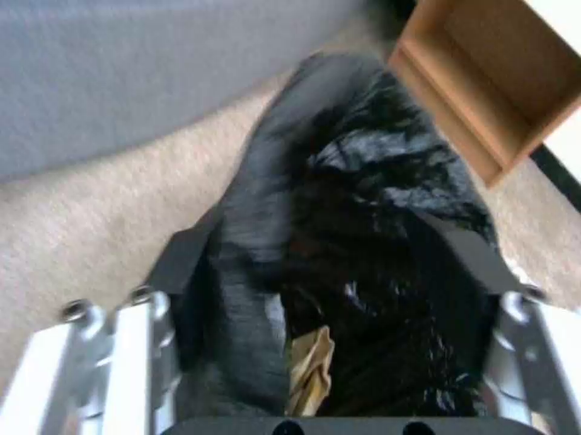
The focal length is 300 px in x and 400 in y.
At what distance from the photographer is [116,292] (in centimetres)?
36.9

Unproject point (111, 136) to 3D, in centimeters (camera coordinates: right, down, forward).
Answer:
(-25.9, -8.9, 42.4)

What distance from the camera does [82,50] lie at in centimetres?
33.0

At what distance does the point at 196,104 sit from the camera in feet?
1.655

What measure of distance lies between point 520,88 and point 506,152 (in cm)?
25.7

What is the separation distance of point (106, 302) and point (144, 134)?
0.203m

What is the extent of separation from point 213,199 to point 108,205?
14.6cm

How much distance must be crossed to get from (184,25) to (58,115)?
6.96 inches

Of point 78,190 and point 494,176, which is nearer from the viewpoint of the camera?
point 78,190

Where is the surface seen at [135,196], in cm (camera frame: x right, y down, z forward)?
(-22.8, -2.6, 43.0)

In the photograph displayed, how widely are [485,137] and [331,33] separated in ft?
1.496

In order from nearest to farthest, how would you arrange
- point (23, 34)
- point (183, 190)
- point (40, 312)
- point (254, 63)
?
point (23, 34)
point (40, 312)
point (183, 190)
point (254, 63)

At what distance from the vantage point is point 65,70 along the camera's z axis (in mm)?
330

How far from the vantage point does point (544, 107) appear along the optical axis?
2.859ft

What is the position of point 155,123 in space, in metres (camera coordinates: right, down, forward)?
(-0.213, -0.113, 0.463)

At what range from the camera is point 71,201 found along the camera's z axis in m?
0.394

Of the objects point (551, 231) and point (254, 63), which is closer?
point (254, 63)

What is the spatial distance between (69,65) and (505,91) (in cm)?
112.2

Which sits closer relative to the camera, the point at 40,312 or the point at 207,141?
the point at 40,312

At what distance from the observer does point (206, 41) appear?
442 millimetres

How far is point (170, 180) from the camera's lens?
0.462 m

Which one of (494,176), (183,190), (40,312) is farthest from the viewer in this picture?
(494,176)

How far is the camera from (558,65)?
0.825m
